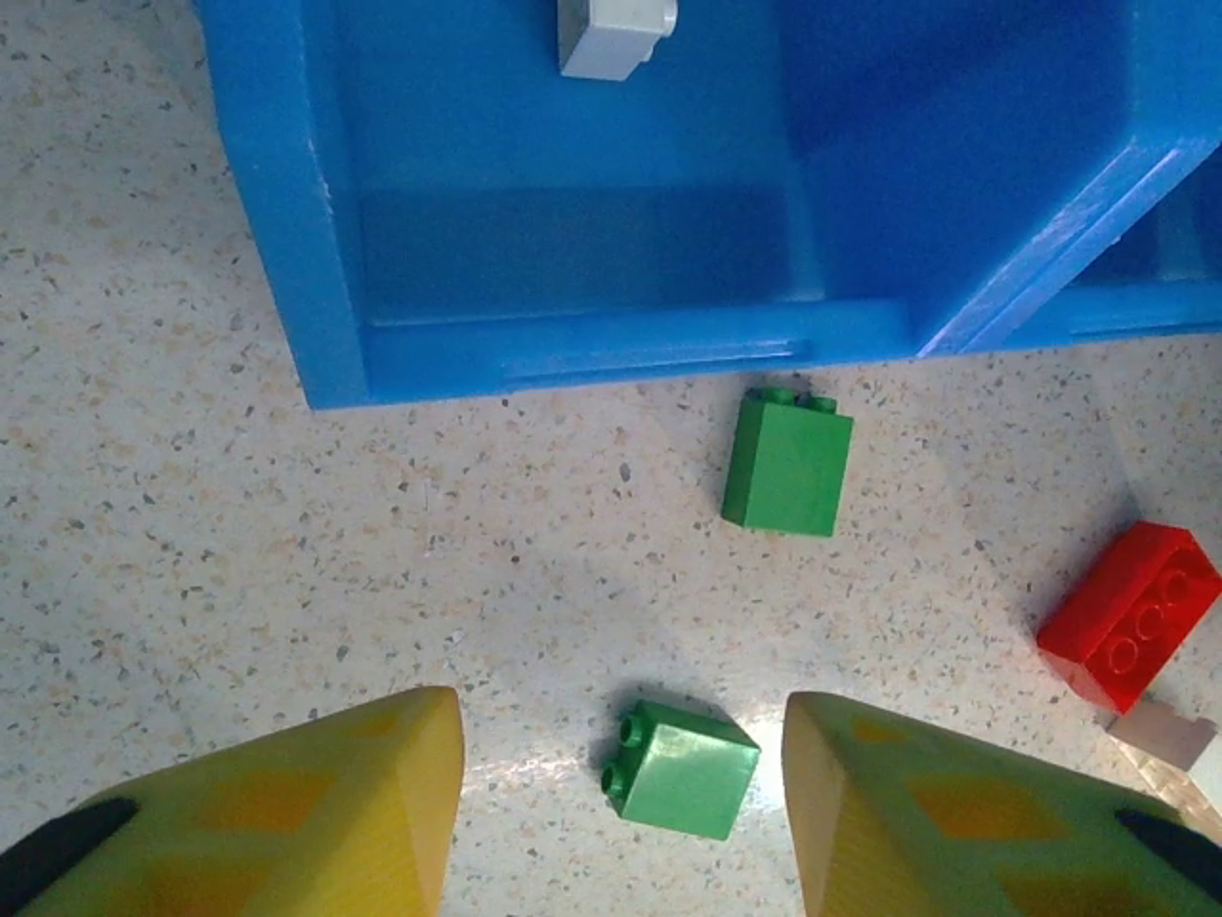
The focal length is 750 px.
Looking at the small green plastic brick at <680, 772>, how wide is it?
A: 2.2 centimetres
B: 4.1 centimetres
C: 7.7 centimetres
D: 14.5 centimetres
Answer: B
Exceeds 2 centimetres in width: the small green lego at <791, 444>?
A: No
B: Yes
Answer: B
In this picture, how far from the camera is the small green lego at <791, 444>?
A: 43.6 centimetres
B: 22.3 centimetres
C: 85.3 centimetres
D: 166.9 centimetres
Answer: B
